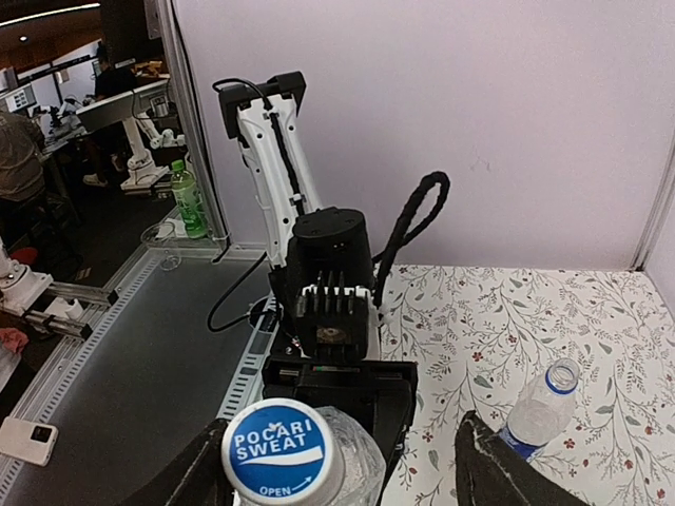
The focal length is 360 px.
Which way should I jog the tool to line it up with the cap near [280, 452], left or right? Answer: left
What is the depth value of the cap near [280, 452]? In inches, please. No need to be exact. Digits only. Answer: 3
